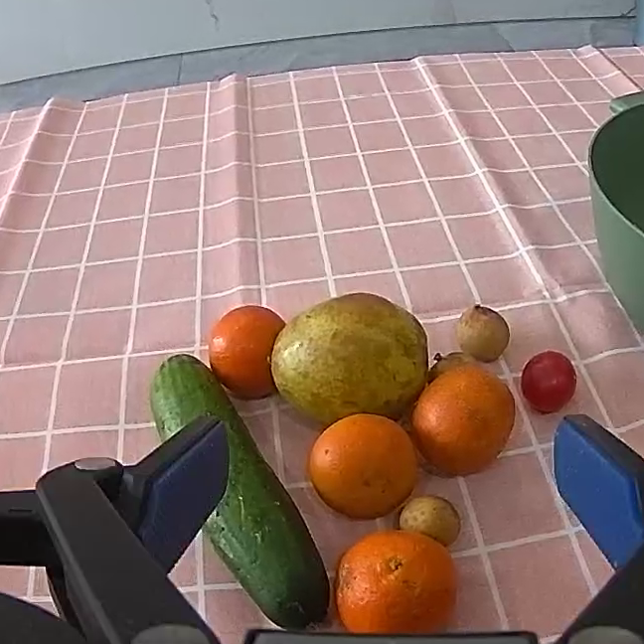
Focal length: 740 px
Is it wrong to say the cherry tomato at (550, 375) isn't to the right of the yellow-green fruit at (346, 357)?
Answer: Yes.
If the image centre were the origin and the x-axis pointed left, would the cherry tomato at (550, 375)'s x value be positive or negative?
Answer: Negative.
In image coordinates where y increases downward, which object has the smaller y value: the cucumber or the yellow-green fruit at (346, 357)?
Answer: The yellow-green fruit.
